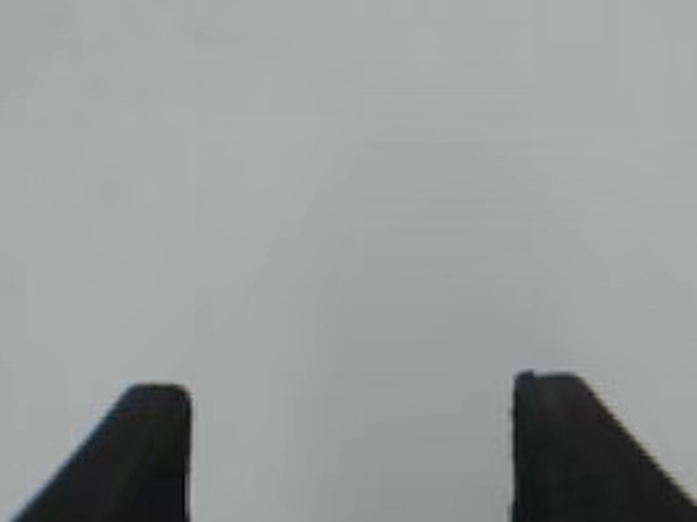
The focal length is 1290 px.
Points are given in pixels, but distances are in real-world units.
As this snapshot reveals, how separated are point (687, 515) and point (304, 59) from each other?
343 mm

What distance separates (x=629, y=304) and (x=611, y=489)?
280 mm

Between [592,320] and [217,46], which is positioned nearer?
[592,320]

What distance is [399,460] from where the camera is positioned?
34.7 cm

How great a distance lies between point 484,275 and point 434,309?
0.019 metres

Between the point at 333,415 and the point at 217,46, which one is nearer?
the point at 333,415

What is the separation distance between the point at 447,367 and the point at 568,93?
0.107 m

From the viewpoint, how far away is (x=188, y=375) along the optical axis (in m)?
0.361

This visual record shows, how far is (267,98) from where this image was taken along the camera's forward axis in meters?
0.414

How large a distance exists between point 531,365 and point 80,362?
0.126 metres

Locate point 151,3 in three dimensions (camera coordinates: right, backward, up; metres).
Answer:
(-0.067, -0.440, 0.088)

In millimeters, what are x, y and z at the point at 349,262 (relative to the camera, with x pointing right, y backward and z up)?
(0, -380, 0)

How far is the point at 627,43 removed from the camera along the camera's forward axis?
42.1 centimetres

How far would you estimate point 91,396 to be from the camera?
1.175ft

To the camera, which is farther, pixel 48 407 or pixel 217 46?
pixel 217 46

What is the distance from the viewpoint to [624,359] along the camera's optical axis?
361 mm

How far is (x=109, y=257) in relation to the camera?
38.3 cm

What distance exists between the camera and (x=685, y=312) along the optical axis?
1.206 feet

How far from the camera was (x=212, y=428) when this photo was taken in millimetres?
352

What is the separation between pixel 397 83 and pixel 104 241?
0.107m

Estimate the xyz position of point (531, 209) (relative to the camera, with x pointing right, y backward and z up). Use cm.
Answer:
(5.5, -38.8, 1.6)
